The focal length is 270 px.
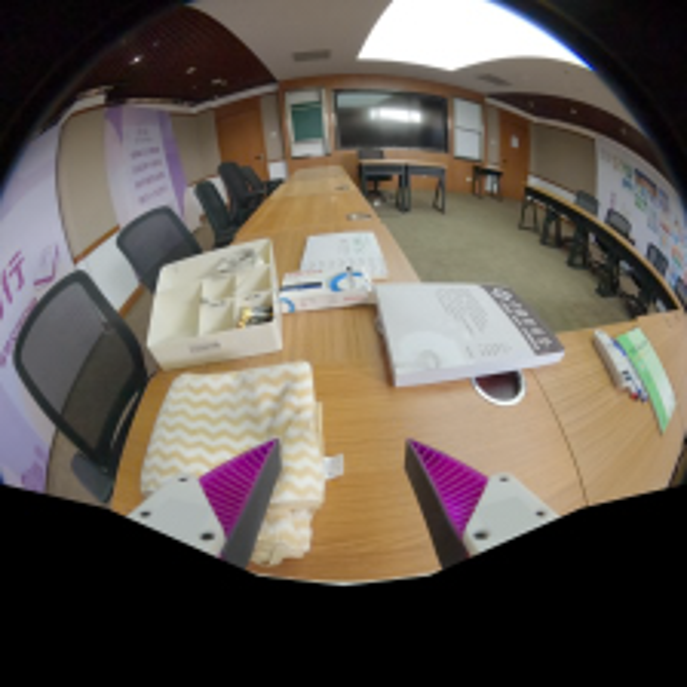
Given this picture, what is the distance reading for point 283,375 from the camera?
0.843 ft

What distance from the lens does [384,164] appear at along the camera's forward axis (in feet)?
9.665

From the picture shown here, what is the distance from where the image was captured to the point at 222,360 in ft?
1.224

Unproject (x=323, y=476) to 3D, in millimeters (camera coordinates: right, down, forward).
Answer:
(-18, 119, 217)

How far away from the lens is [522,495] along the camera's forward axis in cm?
7.4

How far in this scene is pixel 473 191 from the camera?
185.94 inches

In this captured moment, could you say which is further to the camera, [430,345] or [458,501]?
[430,345]

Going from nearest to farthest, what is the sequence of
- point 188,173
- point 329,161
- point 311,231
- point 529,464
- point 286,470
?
point 286,470 < point 529,464 < point 311,231 < point 188,173 < point 329,161

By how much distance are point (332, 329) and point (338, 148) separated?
5.226 metres

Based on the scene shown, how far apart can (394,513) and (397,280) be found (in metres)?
0.418

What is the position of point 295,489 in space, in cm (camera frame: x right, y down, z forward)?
(-3.8, 11.7, 18.9)

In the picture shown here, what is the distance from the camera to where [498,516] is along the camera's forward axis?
66 millimetres

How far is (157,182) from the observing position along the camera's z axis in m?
2.467

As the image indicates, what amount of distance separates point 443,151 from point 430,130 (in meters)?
0.547

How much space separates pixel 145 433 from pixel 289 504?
247 millimetres

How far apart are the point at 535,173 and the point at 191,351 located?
25.133ft

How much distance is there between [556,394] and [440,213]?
3827 mm

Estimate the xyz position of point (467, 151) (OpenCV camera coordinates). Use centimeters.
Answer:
(263.7, -406.5, 413.7)

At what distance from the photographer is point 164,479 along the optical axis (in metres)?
0.174

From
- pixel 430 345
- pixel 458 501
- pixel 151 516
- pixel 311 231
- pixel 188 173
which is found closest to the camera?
pixel 151 516

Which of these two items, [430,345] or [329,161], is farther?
[329,161]

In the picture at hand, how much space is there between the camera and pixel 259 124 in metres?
3.604

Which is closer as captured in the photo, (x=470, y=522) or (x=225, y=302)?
(x=470, y=522)
